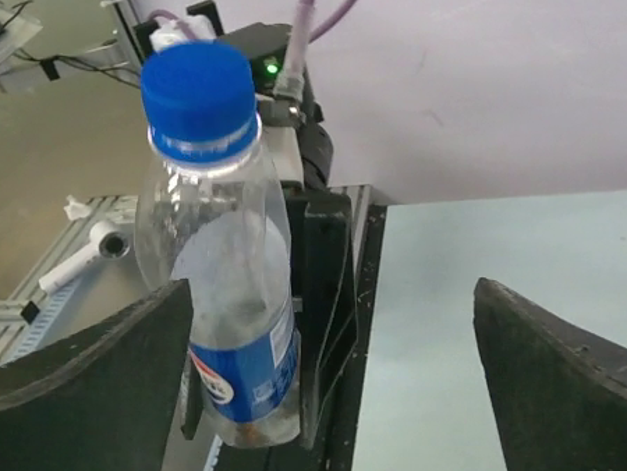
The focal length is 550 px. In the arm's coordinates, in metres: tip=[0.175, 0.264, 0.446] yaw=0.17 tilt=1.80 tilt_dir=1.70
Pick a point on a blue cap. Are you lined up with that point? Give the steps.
Blue cap: at (198, 94)
Where the gripper would land, going straight down: below the picture
Error right in the picture ≈ -0.026 m
Error up in the picture ≈ 0.025 m
Picture right, in the arm's axes = (cos(yaw), sin(yaw)) = (cos(0.17), sin(0.17)) = (0.986, 0.169)
Picture up, in the arm's axes = (-sin(yaw), cos(yaw)) = (-0.169, 0.986)
Move = error right × picture right + error up × picture up = -0.026 × (0.986, 0.169) + 0.025 × (-0.169, 0.986) = (-0.030, 0.020) m
Goal = tip + move = (0.175, 0.264) + (-0.030, 0.020) = (0.145, 0.284) m
Length of the move = √((-0.030)² + 0.020²) = 0.036 m
Lined up (within 0.02 m)? 0.036 ≥ 0.02, so no
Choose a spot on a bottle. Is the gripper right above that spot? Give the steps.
Bottle: at (211, 215)
Where the gripper would land, going straight down: below the picture
Error right in the picture ≈ -0.036 m
Error up in the picture ≈ 0.027 m
Picture right, in the arm's axes = (cos(yaw), sin(yaw)) = (cos(0.17), sin(0.17)) = (0.986, 0.169)
Picture up, in the arm's axes = (-sin(yaw), cos(yaw)) = (-0.169, 0.986)
Move = error right × picture right + error up × picture up = -0.036 × (0.986, 0.169) + 0.027 × (-0.169, 0.986) = (-0.040, 0.021) m
Goal = tip + move = (0.175, 0.264) + (-0.040, 0.021) = (0.135, 0.285) m
Length of the move = √((-0.040)² + 0.021²) = 0.045 m
Lined up (within 0.02 m)? 0.045 ≥ 0.02, so no
